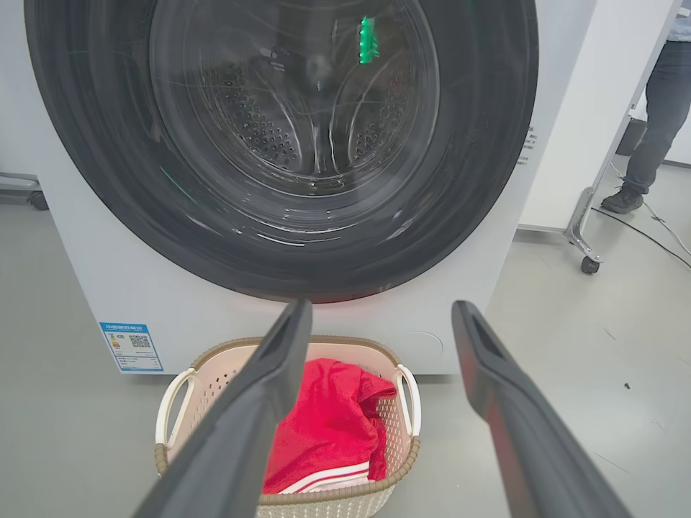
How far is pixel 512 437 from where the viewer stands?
0.060 m

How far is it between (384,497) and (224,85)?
19.70 inches

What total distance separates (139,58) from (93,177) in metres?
0.132

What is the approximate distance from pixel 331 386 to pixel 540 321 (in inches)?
23.58

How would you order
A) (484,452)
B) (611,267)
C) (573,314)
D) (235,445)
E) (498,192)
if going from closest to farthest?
(235,445), (498,192), (484,452), (573,314), (611,267)

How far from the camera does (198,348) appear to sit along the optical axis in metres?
0.562

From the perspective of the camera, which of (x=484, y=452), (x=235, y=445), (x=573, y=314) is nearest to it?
(x=235, y=445)

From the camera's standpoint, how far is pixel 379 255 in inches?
17.18

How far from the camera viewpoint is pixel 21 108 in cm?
39.3

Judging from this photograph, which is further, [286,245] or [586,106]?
[586,106]

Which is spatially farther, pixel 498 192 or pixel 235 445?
pixel 498 192

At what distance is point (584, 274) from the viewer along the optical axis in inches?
40.06

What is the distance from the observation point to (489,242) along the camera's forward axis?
471mm

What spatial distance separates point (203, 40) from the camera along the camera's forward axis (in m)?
0.388

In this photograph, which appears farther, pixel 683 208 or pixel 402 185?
pixel 683 208

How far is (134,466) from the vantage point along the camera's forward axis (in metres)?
0.492

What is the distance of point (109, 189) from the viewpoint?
1.343 feet

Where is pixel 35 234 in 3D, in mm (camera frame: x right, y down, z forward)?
(-793, -61, 976)

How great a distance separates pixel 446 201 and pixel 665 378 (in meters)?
0.721

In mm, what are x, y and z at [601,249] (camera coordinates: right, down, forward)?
(930, -38, 1176)

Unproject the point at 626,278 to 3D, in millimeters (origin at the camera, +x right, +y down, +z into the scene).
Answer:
(895, 61, 1013)

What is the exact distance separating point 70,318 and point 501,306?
938mm

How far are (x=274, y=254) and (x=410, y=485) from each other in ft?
1.238
